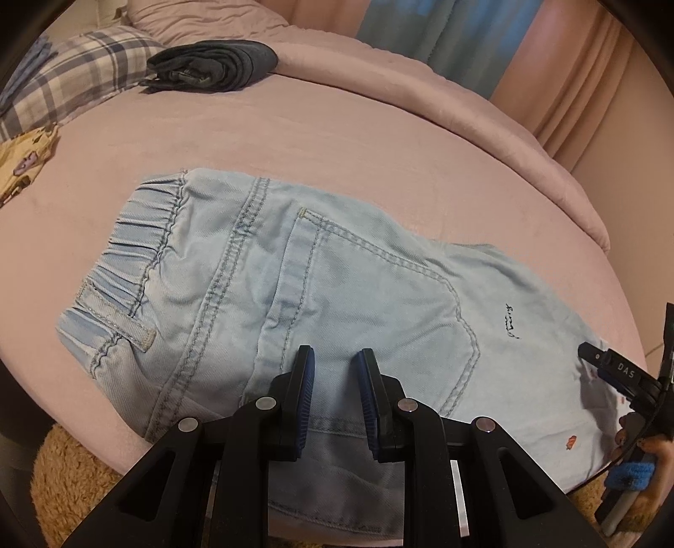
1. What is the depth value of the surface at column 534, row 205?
0.376 m
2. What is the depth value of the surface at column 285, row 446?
0.062 m
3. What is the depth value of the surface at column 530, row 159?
0.450 m
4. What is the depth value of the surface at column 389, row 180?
0.227 m
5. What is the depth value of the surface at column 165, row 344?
0.085 m
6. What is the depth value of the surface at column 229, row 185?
0.116 m
